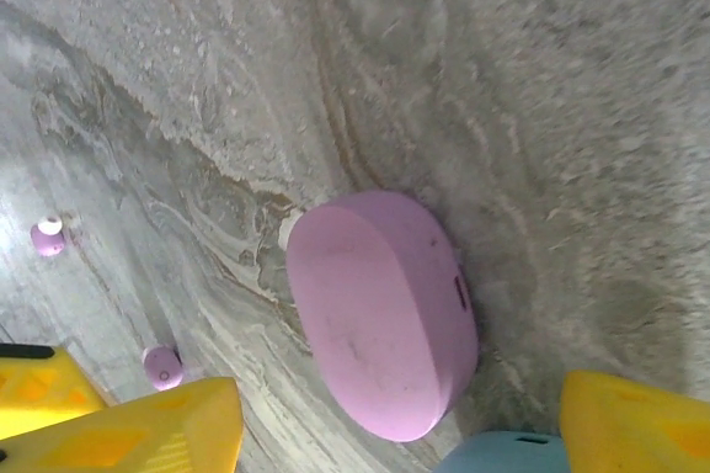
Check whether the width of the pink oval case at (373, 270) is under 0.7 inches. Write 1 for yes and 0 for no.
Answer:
0
